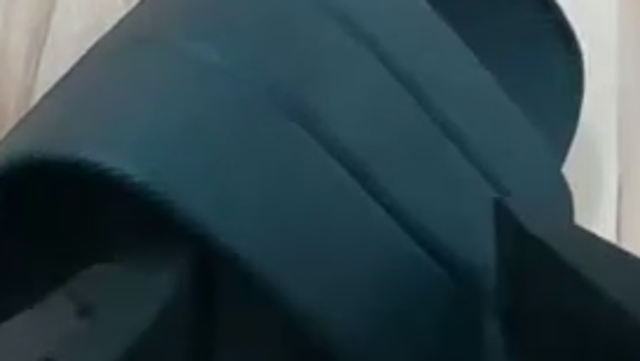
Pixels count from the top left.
What is the depth value of pixel [418, 10]? Reply in plain English.
Answer: From where the picture was taken, pixel [418, 10] is about 126 mm away.
How far is pixel [519, 130] beyond pixel [378, 94] as seen from the camera? Reply in plain English.
Answer: How much farther pixel [519, 130] is than pixel [378, 94] from the camera: 20 mm.
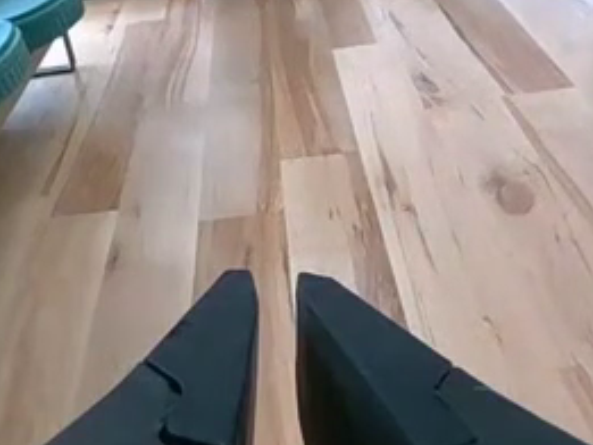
What is the depth value of pixel [303, 189]? Reply in plain English.
Answer: From where the picture was taken, pixel [303, 189] is about 402 mm away.
How far is pixel [337, 119] beyond pixel [546, 171] as seen from the camera? Reply in plain English.
Answer: How much farther pixel [337, 119] is than pixel [546, 171] from the camera: 69 mm.
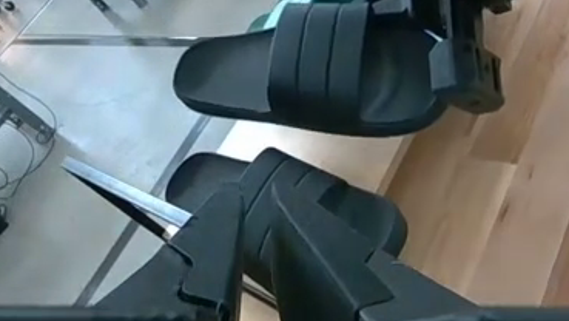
What is the depth value of pixel [45, 96]? Reply in plain English.
Answer: From where the picture was taken, pixel [45, 96] is about 3418 mm away.
How far is pixel [59, 215] beyond pixel [520, 130] as seen from the camera? Reply in plain English.
Answer: How much farther pixel [59, 215] is than pixel [520, 130] from the camera: 1962 mm.
